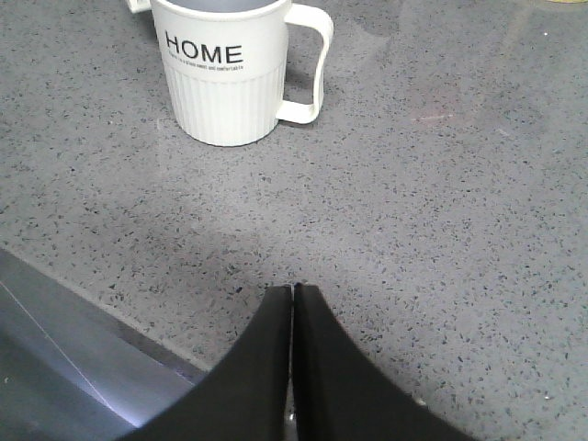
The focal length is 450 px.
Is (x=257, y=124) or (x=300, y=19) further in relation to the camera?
(x=257, y=124)

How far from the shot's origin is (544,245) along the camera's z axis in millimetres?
277

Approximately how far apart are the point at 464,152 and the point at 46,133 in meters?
0.290

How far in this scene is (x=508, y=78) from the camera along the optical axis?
385 millimetres

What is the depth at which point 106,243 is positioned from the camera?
0.260m

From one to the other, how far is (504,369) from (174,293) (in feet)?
0.567

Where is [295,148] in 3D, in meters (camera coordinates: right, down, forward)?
(0.003, -0.043, 0.317)

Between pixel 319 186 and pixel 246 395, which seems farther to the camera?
pixel 319 186

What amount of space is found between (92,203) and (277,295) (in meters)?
0.209

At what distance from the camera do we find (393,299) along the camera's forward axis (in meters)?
0.246

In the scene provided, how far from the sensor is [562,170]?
32.0 centimetres

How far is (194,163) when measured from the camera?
0.302 meters

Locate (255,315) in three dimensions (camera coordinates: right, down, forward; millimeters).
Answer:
(-8, 23, 97)

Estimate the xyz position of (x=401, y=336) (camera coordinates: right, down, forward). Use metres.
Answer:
(0.057, 0.065, 0.233)

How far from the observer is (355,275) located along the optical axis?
25.4 cm

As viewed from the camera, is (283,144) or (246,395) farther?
(283,144)

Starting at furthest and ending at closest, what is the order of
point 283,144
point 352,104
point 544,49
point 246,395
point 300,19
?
point 544,49
point 352,104
point 283,144
point 300,19
point 246,395

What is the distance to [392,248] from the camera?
0.877ft

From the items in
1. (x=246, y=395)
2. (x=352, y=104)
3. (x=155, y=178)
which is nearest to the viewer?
(x=246, y=395)

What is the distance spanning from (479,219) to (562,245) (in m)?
0.050

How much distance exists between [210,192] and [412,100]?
18.0 cm

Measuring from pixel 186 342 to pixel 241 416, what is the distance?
17.5 cm

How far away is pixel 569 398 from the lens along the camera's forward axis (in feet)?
0.722
